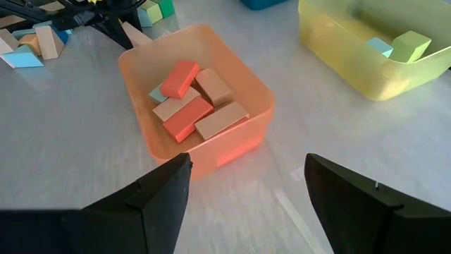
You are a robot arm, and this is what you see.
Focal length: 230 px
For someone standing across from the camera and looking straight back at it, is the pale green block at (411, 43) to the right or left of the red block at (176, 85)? left
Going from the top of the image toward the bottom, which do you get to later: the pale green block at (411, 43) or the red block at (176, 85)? the red block
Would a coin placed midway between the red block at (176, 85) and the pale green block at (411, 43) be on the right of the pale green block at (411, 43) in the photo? no
